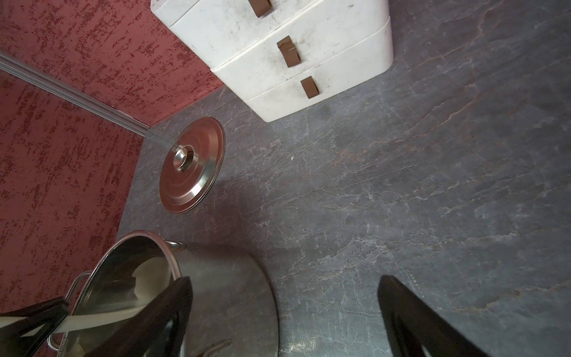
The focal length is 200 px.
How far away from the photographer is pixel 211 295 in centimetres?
22.0

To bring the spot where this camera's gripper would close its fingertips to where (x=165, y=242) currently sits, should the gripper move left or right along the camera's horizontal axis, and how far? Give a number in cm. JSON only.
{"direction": "left", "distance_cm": 13.7}

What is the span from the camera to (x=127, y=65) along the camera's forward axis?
57.5 cm

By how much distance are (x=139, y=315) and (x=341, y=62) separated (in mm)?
354

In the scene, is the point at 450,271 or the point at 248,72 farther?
the point at 248,72

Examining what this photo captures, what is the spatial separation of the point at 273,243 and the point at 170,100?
628mm

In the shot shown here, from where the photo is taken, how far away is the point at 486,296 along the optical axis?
0.203 meters

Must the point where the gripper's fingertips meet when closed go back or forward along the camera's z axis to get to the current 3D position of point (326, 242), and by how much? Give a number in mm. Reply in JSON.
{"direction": "forward", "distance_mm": 208}

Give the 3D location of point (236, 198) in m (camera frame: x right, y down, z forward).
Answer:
(-0.097, 0.048, 0.428)

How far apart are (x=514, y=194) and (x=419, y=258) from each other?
0.379 ft

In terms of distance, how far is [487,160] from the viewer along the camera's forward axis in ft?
0.773

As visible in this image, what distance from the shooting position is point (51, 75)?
604 mm

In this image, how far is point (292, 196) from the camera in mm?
358

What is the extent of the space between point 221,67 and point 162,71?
0.396 m

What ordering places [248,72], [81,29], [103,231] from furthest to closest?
[103,231], [81,29], [248,72]

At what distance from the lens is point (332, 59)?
310mm

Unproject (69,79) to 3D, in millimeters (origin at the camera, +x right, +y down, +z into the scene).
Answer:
(-662, -274, 621)

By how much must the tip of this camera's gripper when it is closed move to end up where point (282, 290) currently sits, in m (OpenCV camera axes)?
(0.000, 0.119, 0.220)

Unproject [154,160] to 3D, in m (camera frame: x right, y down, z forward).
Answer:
(-0.435, -0.045, 0.684)

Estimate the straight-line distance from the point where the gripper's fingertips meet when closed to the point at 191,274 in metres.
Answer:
0.163

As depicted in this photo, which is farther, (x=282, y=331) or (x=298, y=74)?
(x=298, y=74)

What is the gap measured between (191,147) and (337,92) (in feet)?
1.333

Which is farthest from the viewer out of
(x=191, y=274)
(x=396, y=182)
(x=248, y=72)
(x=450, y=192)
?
(x=248, y=72)

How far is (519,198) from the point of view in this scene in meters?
0.213

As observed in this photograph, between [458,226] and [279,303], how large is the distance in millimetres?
259

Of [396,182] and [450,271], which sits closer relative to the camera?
[450,271]

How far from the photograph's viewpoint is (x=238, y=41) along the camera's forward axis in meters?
0.286
